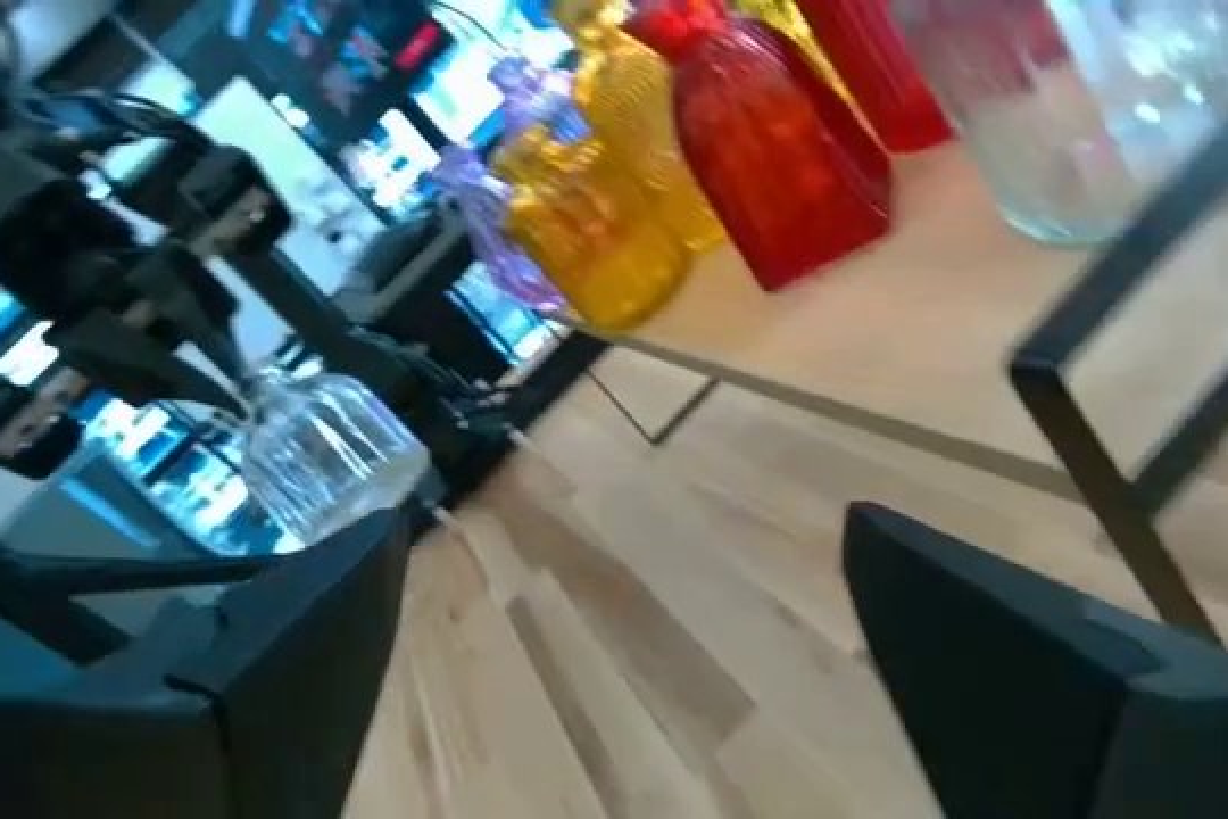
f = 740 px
Can you estimate how long the yellow vase at <583, 228> is? Use cm. Reply in plain English.
The span of the yellow vase at <583, 228> along its longest direction is 10.0 centimetres.

What would you say the width of the yellow vase at <583, 228> is? Use cm. Reply in plain English.
In reality, the yellow vase at <583, 228> is 5.9 centimetres wide.

ok so the yellow vase at <583, 228> and the red vase at <785, 160>, which one is further away from the camera in this shot
Reply in plain English.
Measured from the camera, the farther of the yellow vase at <583, 228> and the red vase at <785, 160> is the yellow vase.

